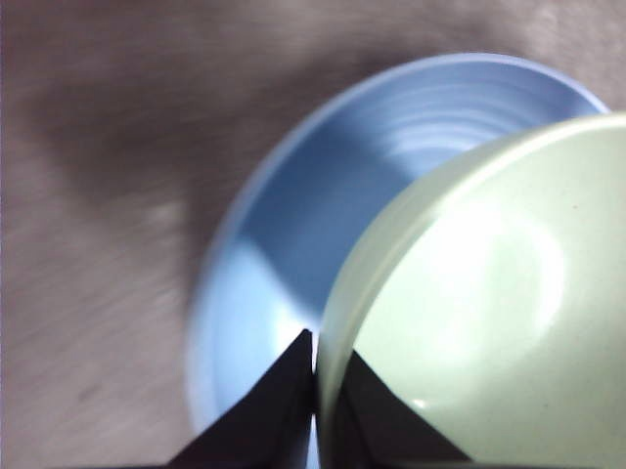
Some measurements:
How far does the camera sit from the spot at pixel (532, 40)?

Relative to the camera, the spot at pixel (532, 40) sits at a depth of 0.188 meters.

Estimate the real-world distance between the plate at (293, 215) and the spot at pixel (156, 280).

A straight line from the plate at (293, 215) to the spot at pixel (156, 280) would be 0.056 meters long.

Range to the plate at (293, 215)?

The plate at (293, 215) is at a depth of 0.163 meters.

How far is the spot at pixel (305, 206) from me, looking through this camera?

In this image, the depth of the spot at pixel (305, 206) is roughly 0.164 meters.

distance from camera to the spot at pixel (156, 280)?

Relative to the camera, the spot at pixel (156, 280) sits at a depth of 0.162 meters.

